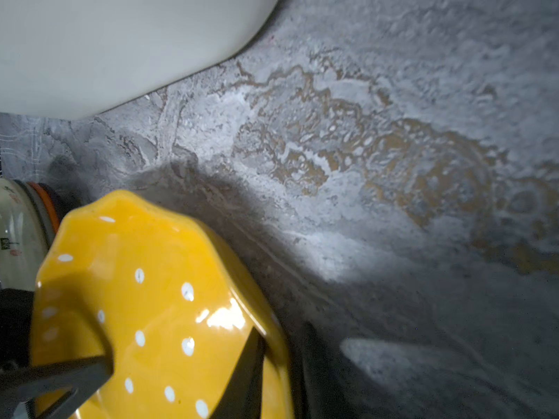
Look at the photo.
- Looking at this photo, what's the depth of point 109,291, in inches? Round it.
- Point 109,291 sits about 6 in away.
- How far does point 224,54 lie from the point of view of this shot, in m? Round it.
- 0.11 m.
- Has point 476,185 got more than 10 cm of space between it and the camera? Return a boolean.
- False
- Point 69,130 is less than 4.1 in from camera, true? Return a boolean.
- False
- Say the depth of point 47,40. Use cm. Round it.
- I'd estimate 9 cm.
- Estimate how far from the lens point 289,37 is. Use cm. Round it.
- It's roughly 9 cm from the lens.
